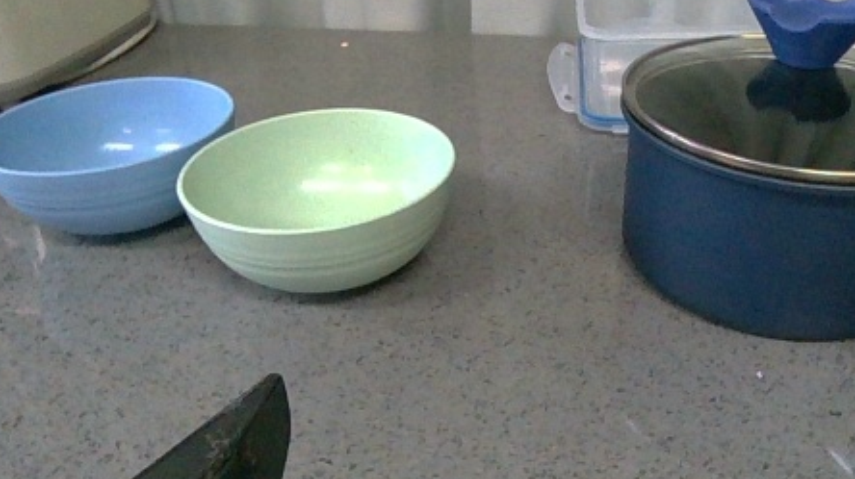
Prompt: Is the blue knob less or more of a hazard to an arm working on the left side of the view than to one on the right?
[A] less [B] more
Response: A

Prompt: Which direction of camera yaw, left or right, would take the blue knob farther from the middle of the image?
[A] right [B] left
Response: B

